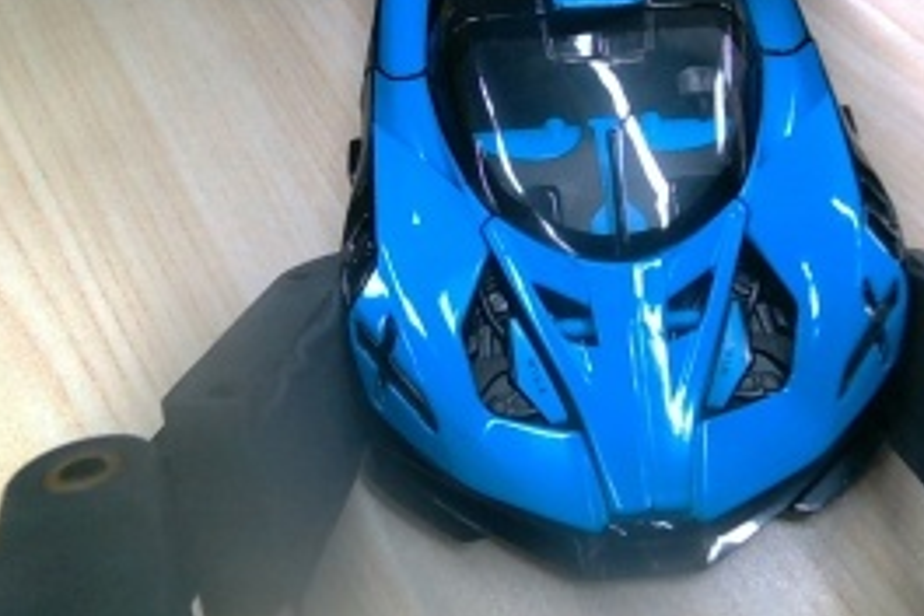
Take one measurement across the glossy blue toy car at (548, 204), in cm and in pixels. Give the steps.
Real size ≈ 5.9 cm
Edge pixels: (351, 204), (887, 204)
Size in the image = 887 − 351 = 536 px
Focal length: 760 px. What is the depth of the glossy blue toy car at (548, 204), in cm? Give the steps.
Distance = focal length × real size / size in the image = 760 × 5.9 / 536 = 8.4 cm
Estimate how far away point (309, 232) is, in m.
0.120
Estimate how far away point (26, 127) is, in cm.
13.2
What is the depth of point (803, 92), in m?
0.097
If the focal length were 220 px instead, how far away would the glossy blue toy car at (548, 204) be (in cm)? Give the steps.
Distance = focal length × real size / size in the image = 220 × 5.9 / 536 = 2.4 cm
